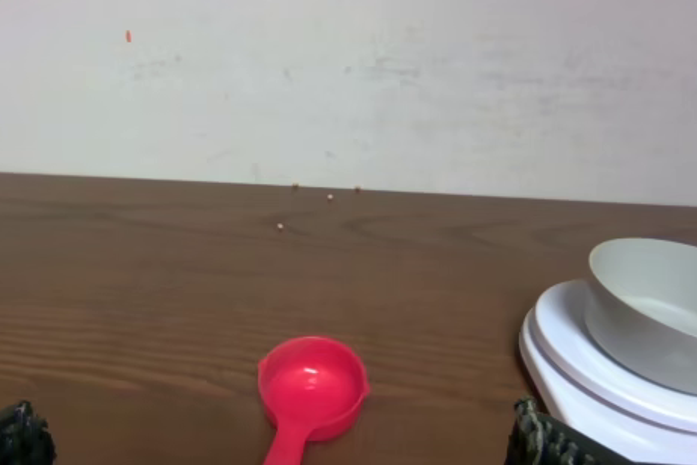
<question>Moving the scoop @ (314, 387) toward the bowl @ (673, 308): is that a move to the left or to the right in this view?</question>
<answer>right</answer>
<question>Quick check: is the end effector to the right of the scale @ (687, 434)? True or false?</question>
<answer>false</answer>
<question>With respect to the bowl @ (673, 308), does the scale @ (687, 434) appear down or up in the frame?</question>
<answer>down</answer>
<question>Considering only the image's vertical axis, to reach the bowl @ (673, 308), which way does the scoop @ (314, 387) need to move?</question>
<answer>up</answer>
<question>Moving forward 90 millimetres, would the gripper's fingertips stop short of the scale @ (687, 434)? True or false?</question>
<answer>true</answer>
